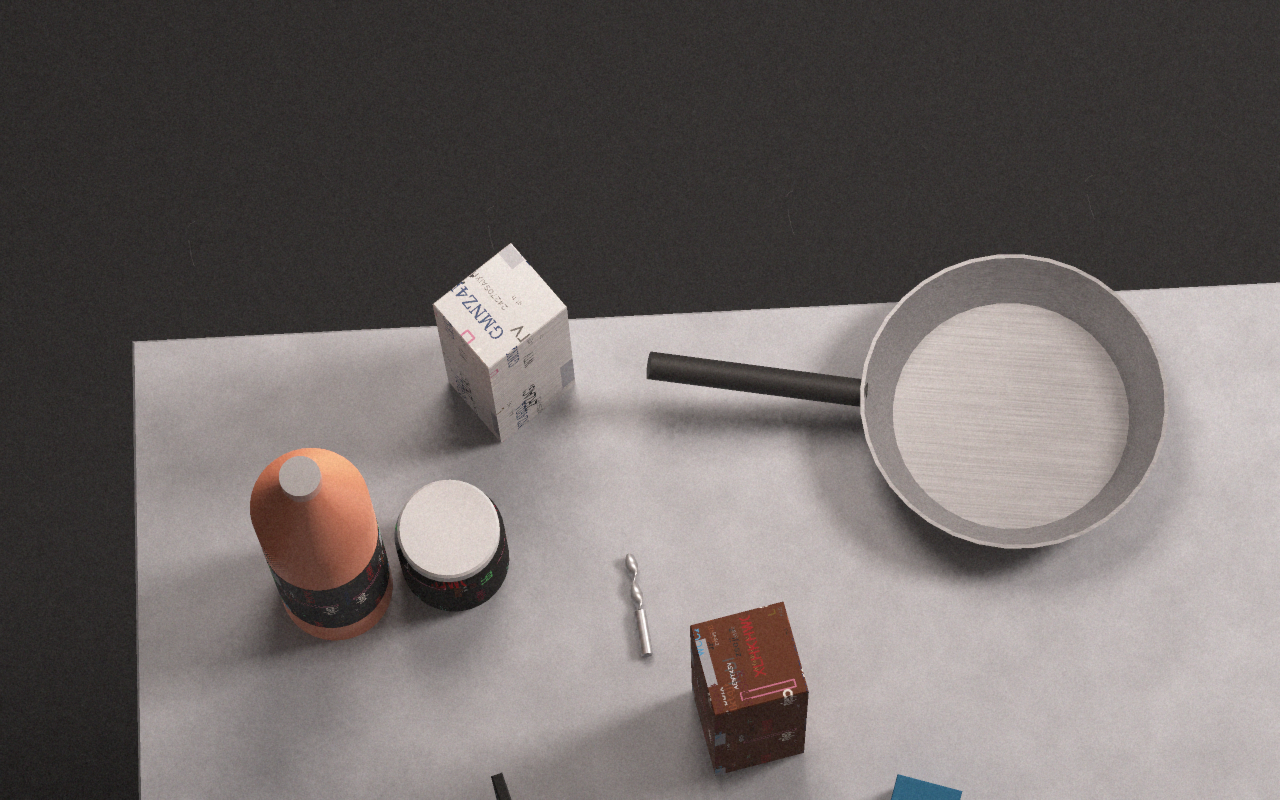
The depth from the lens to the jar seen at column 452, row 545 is 3.3m.
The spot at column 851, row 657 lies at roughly 3.4m from the camera.
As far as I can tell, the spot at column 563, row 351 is 3.4m from the camera.
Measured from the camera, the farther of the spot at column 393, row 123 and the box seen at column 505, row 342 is the spot at column 393, row 123.
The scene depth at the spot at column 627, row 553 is 3.4m.
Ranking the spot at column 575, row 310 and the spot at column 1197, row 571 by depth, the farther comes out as the spot at column 575, row 310.
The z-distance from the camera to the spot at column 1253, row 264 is 4.2m.
